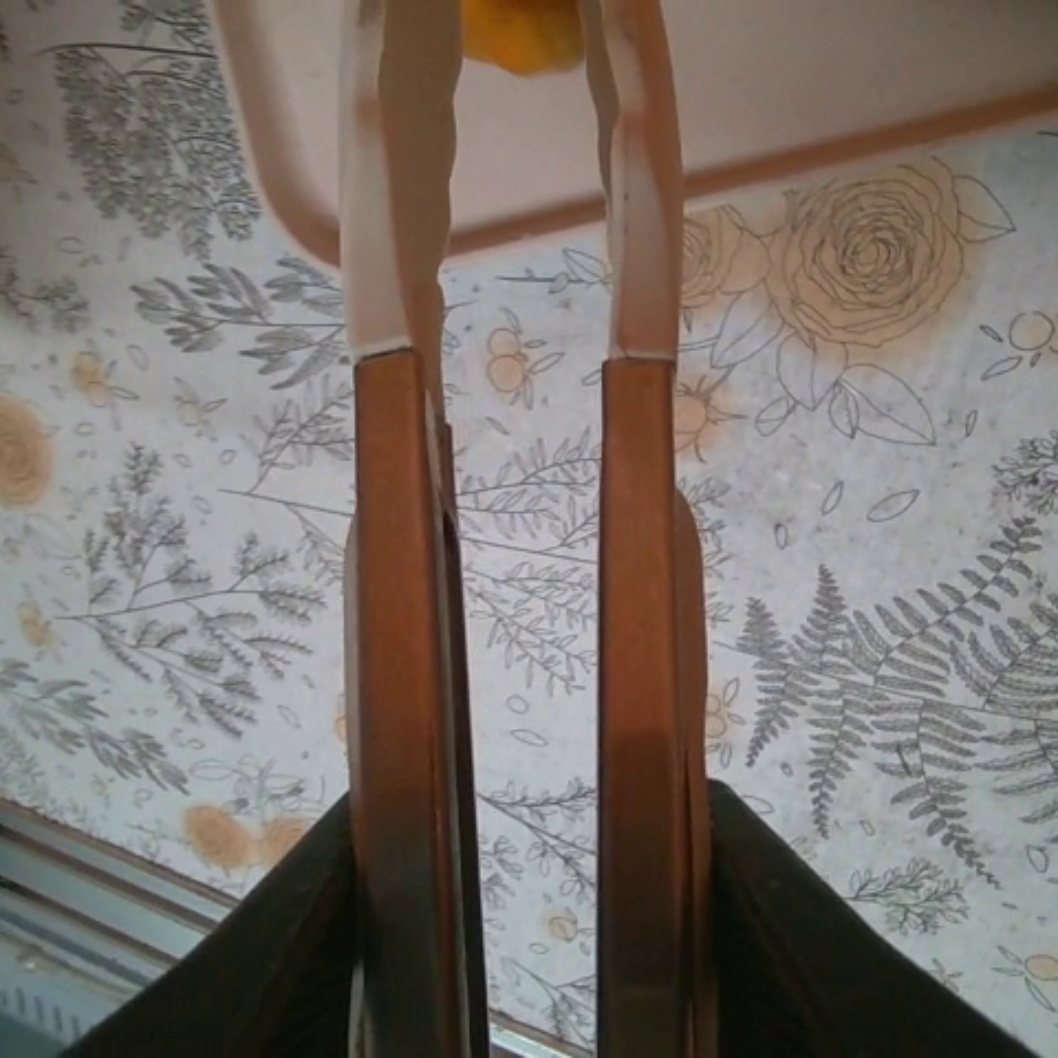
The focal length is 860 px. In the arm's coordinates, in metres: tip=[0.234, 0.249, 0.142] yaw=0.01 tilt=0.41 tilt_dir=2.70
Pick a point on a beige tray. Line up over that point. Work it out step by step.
Beige tray: at (794, 89)
Going straight down, the gripper lands at: (534, 824)
Gap right in the image: about 0.012 m
Gap up in the image: about 0.096 m
Image right, in the arm's axes = (cos(yaw), sin(yaw)) = (cos(0.01), sin(0.01)) = (1.000, 0.010)
Image up, in the arm's axes = (-sin(yaw), cos(yaw)) = (-0.010, 1.000)
Move = gap right * image right + gap up * image up = 0.012 * (1.000, 0.010) + 0.096 * (-0.010, 1.000) = (0.011, 0.096) m
Target = tip + move = (0.234, 0.249) + (0.011, 0.096) = (0.245, 0.345) m
Length of the move = sqrt(0.011^2 + 0.096^2) = 0.097 m
Lined up before the move (within 0.02 m)? 0.097 >= 0.02, so no
